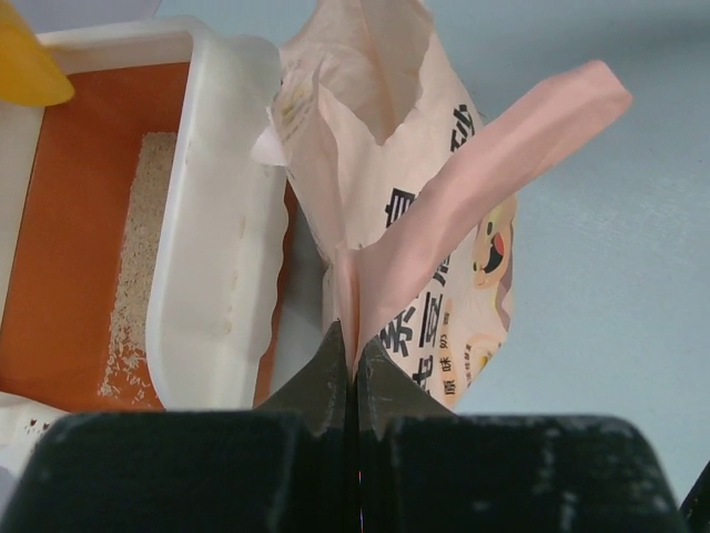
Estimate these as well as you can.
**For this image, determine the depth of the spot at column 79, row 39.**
I'd estimate 32.6 centimetres.

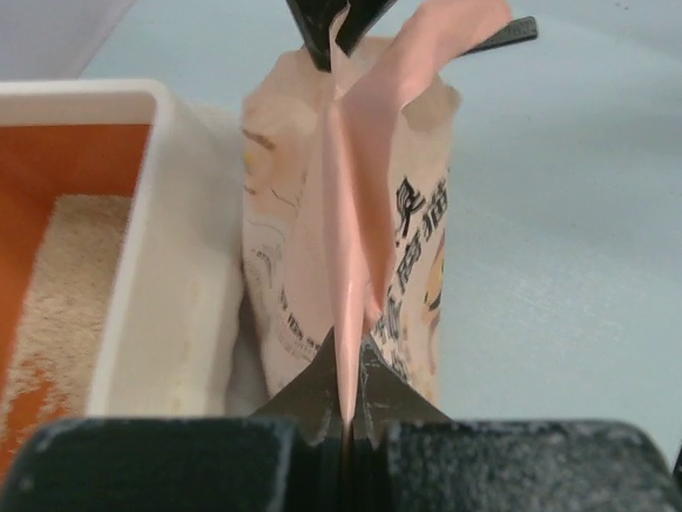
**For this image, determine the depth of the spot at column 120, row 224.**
I'd estimate 46.5 centimetres.

